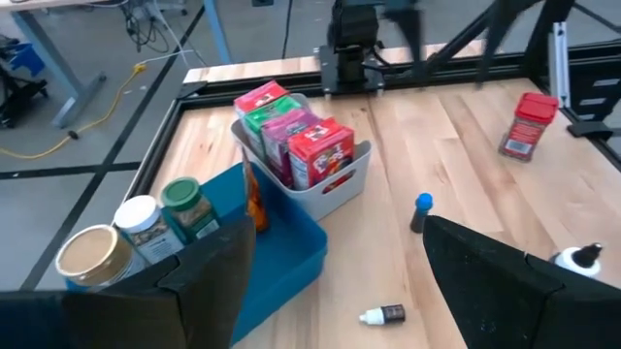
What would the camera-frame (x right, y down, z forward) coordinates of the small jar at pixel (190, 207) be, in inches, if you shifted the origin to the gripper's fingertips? (-5.9, 0.6, 9.8)
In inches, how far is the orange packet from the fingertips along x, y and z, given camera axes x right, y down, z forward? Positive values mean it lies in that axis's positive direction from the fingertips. (-3.3, 0.8, 11.7)
